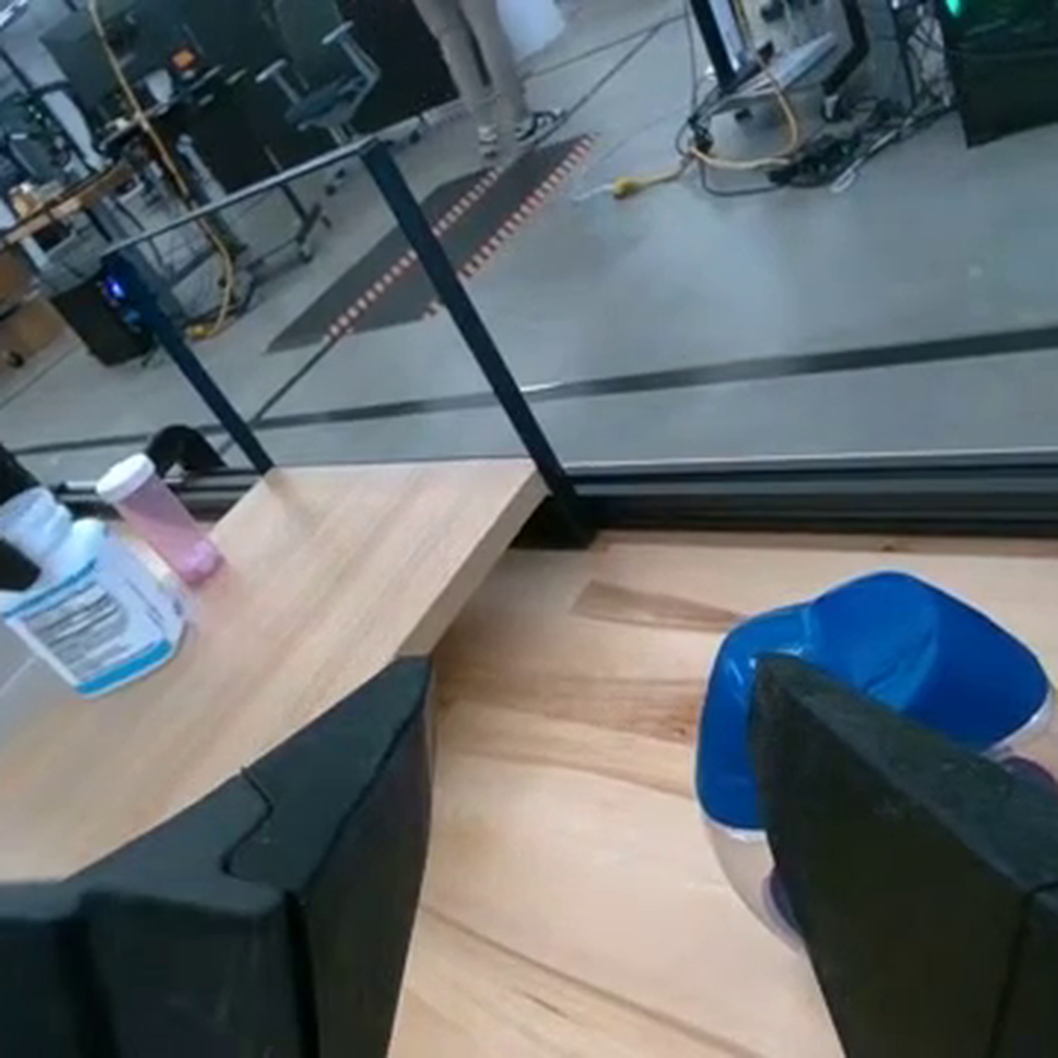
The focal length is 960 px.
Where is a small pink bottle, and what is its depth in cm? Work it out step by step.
Location: (133, 489)
Opposite edges: (115, 465), (205, 581)
Apparent span = √((205 - 115)² + (581 - 465)²) = 147 px
Real span ≈ 6.7 cm
Depth = focal length · real span / apparent span = 960 · 6.7 / 147 = 43.8 cm
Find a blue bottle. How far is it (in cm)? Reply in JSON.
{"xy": [886, 630], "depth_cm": 17.3}
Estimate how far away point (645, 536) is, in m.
0.39
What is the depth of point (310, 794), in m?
0.07
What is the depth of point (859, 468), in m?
0.34
